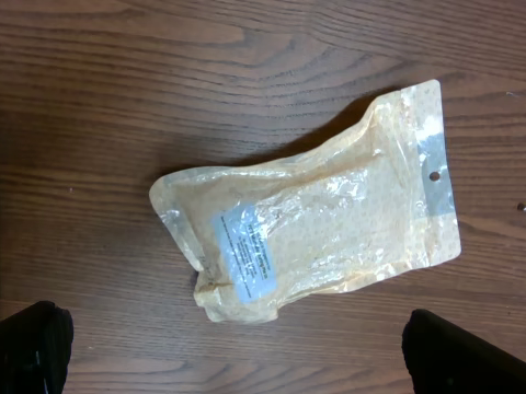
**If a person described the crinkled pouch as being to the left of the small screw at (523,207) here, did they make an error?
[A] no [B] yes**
A

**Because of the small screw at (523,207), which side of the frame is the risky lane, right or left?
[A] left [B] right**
B

